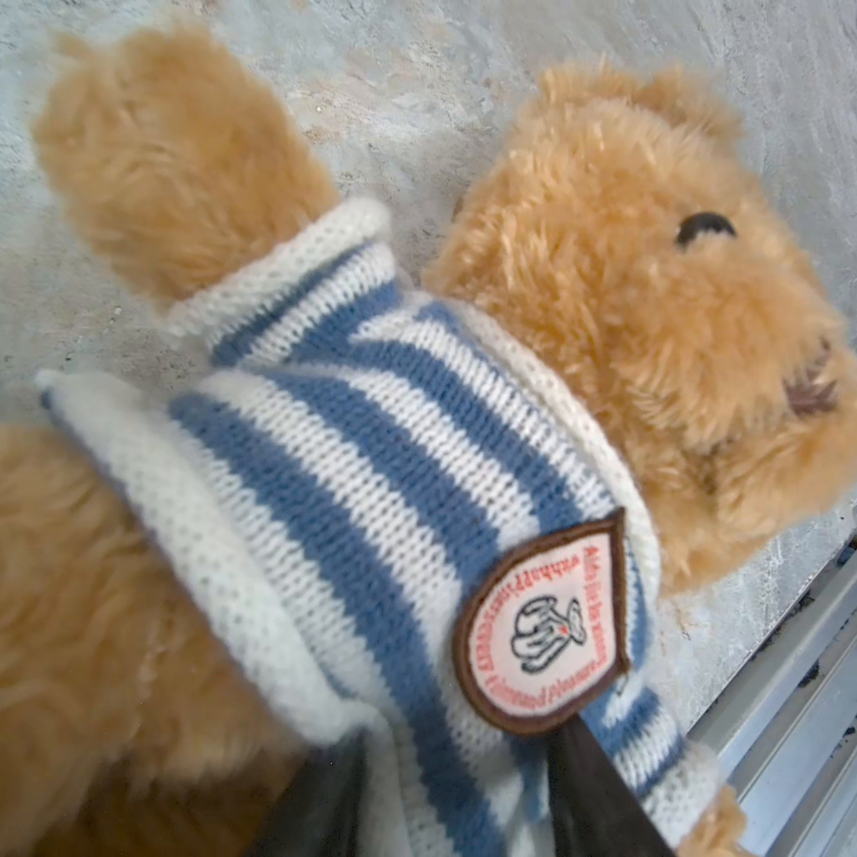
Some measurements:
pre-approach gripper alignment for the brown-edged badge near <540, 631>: Right 15 millimeters, up 27 millimeters.
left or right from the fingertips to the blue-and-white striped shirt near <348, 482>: Left.
